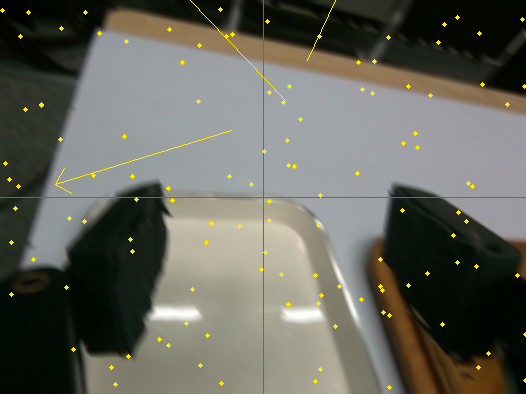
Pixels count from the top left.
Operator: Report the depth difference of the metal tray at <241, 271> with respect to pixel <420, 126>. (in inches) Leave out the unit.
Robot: -7.3
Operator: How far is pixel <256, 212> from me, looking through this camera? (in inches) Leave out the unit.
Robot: 9.7
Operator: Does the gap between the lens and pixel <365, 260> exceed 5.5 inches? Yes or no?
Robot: Yes
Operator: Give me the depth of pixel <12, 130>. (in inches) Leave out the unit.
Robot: 38.1
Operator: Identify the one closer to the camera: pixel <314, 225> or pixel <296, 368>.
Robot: pixel <296, 368>
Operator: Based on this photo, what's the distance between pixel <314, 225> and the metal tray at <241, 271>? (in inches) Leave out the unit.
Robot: 2.4
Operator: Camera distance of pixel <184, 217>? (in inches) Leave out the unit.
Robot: 9.2
